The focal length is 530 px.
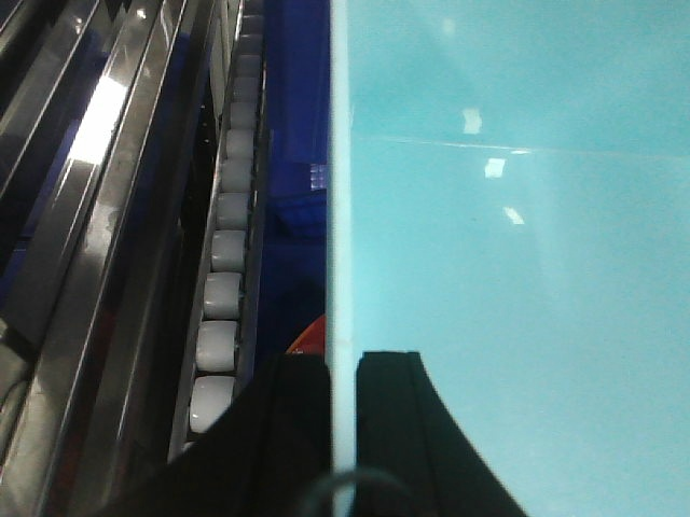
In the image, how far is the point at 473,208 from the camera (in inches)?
9.10

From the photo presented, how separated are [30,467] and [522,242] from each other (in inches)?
10.20

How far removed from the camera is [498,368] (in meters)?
0.206

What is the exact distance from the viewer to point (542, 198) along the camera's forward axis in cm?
23.5

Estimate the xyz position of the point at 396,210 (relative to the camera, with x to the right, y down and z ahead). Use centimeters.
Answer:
(2.7, -1.1, 23.1)

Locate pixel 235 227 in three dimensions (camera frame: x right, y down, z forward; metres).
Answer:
(-0.073, -0.005, 0.400)

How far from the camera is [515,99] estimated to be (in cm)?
22.4

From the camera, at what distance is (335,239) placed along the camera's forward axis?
0.116 meters

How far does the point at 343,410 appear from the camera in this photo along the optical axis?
0.087 metres

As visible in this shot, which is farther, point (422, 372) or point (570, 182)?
point (570, 182)

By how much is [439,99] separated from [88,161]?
27.3cm

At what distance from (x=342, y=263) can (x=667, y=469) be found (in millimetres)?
162

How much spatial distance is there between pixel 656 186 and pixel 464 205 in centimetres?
9.0

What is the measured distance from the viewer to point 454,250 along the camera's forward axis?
0.733 ft

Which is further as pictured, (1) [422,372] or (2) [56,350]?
(2) [56,350]

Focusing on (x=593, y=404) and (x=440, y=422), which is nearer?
(x=440, y=422)

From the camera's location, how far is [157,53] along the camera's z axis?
0.465 meters

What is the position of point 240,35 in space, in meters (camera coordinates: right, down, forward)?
(-0.093, -0.204, 0.544)

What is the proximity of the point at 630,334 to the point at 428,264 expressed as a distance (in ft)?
0.276

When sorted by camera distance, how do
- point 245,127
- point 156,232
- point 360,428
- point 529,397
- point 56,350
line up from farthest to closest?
point 245,127 > point 156,232 > point 56,350 > point 529,397 > point 360,428

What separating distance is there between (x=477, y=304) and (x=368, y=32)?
11.6 cm

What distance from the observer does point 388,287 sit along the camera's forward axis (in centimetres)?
21.9

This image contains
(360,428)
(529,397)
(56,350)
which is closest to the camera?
(360,428)
